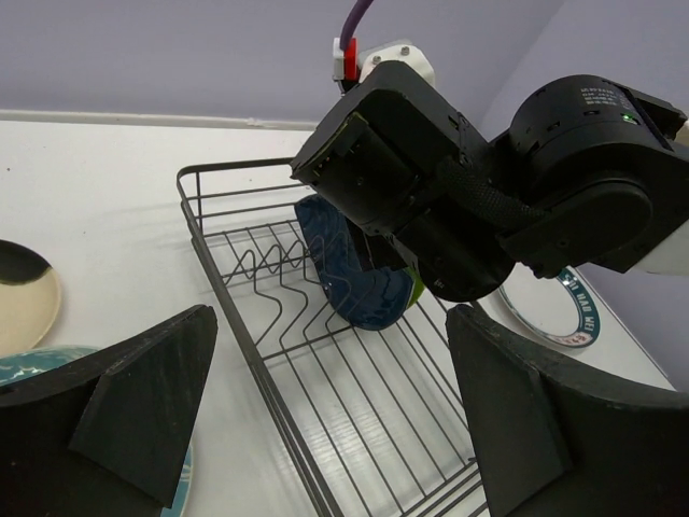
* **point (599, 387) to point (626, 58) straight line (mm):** 868
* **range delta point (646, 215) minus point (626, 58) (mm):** -564
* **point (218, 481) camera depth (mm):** 357
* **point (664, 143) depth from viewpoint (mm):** 164
